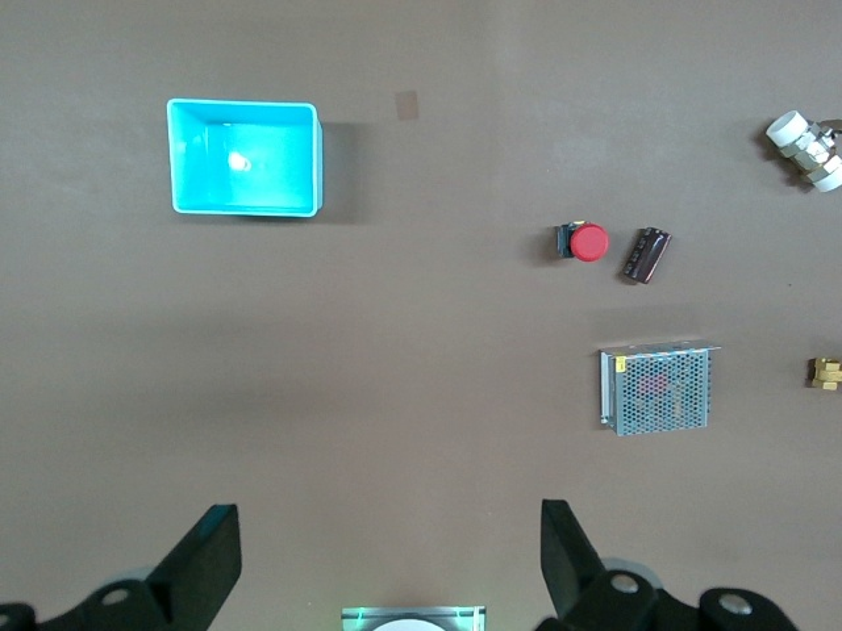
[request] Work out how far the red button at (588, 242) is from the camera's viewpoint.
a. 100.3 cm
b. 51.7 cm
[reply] b.
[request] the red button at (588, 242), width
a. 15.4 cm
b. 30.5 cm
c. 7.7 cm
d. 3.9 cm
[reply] d.
